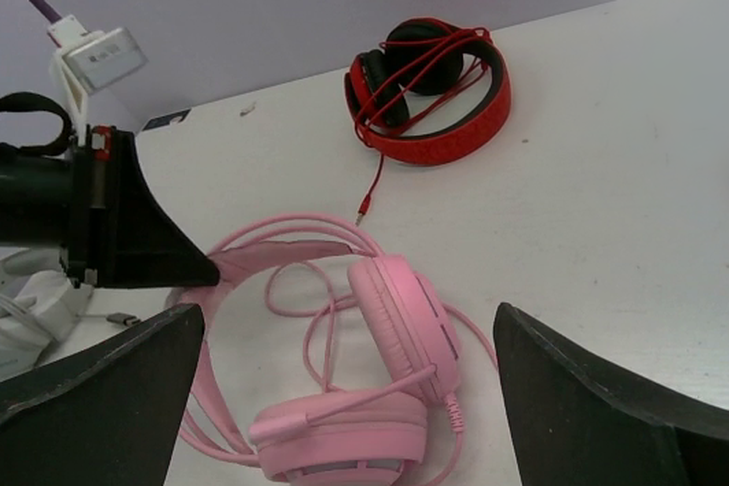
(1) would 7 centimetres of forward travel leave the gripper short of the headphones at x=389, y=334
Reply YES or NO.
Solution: YES
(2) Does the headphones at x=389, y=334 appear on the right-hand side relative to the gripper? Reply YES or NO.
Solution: YES
